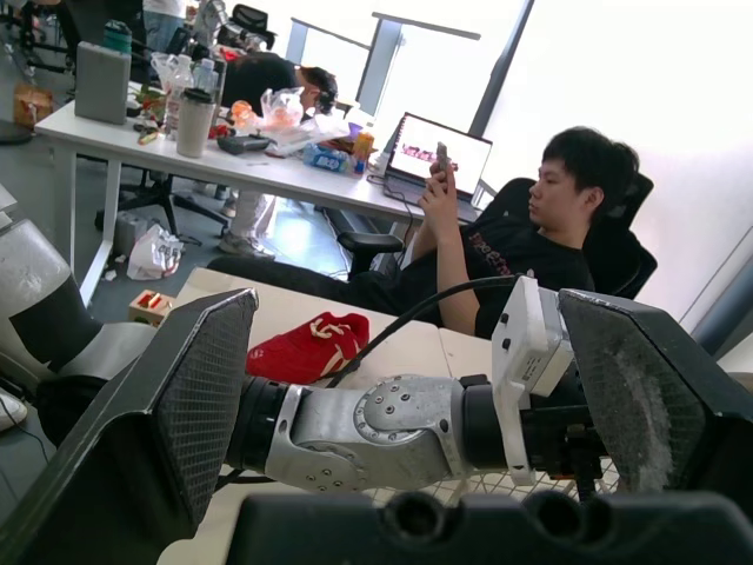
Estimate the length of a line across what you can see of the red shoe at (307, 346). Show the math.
Physical size ≈ 6.7 cm
Endpoints: (298, 328), (322, 376)
Size in pixels = √((322 − 298)² + (376 − 328)²) = 54 px
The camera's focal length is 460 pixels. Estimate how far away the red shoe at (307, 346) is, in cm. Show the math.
Depth = focal length × physical size / size in pixels = 460 × 6.7 / 54 = 57.1 cm
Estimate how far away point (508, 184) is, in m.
1.222
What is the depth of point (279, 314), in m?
0.657
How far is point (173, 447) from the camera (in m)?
0.066
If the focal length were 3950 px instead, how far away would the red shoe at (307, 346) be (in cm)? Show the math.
Depth = focal length × physical size / size in pixels = 3950 × 6.7 / 54 = 490.1 cm
